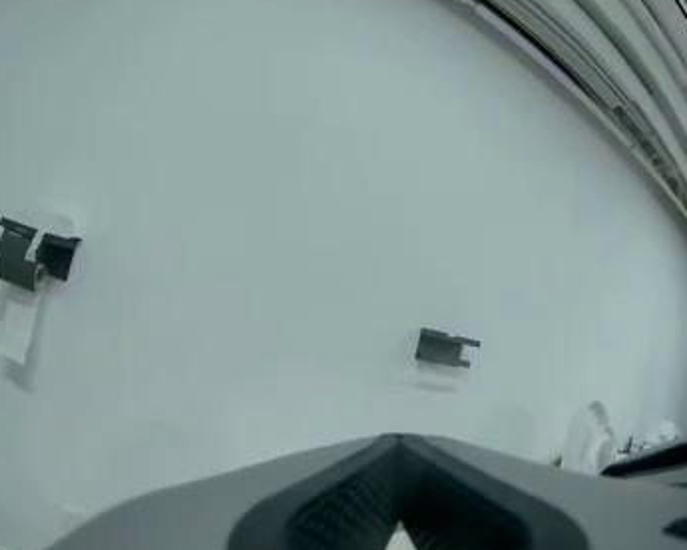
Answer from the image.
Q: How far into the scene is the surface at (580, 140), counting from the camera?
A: 127.3 centimetres
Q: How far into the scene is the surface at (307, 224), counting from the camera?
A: 82.7 centimetres
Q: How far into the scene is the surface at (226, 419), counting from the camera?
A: 72.3 centimetres
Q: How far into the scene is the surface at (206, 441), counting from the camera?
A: 70.2 centimetres
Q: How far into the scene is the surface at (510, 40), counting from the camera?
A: 117.7 centimetres
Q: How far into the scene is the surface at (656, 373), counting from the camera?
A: 140.3 centimetres
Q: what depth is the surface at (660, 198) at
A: 165.9 centimetres
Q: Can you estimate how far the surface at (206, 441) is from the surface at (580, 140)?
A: 211.9 centimetres
